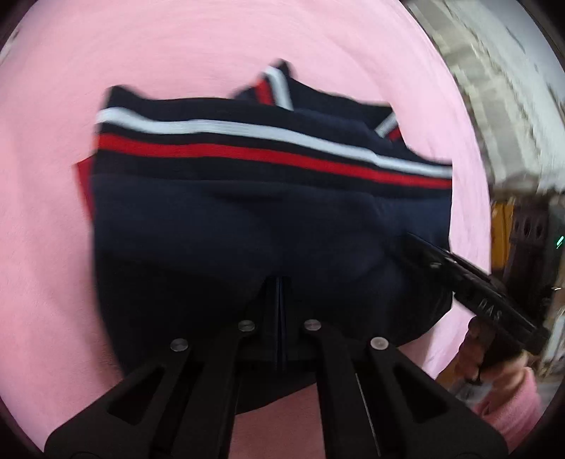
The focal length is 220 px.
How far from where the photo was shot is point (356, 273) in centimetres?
15.5

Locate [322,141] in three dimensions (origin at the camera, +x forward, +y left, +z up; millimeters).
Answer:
(160, -36, 71)

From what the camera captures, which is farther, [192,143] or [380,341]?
[192,143]

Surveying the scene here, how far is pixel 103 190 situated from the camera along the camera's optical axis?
0.10 metres

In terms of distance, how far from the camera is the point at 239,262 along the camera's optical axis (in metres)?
0.12

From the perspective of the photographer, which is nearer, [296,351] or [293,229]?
[296,351]

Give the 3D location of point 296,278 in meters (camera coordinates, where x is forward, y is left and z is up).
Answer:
(0.140, -0.013, -0.031)

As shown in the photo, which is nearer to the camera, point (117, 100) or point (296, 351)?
point (296, 351)

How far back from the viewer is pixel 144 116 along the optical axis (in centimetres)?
11.1

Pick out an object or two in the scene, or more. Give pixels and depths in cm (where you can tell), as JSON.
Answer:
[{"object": "pink bedsheet", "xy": [212, 46]}, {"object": "navy sweater", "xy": [247, 219], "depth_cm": 12.9}]

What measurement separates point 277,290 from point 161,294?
69 millimetres

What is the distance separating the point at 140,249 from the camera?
4.25 inches

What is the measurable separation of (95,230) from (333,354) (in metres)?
0.14

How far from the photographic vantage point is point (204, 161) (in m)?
0.13

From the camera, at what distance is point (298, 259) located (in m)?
0.14

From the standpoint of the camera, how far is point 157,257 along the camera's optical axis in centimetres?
11.0

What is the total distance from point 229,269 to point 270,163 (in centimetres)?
7.5

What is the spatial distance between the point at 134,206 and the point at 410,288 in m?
0.23
